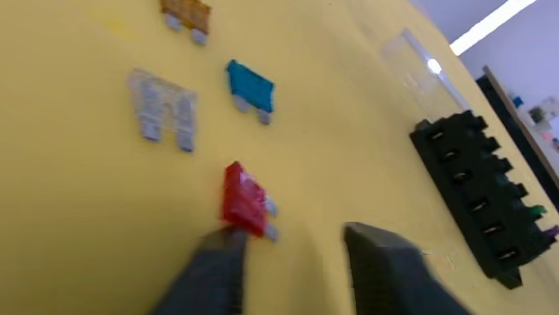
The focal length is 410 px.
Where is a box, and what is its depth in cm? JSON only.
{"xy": [481, 196], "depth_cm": 23.4}
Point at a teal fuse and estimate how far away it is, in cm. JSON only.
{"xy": [251, 87], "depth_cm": 14.3}
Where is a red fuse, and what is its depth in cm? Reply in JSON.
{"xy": [244, 200], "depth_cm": 10.6}
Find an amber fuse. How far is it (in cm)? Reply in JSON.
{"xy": [184, 5], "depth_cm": 15.0}
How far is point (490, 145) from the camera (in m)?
0.24
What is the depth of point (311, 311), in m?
0.10
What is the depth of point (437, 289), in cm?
6.9
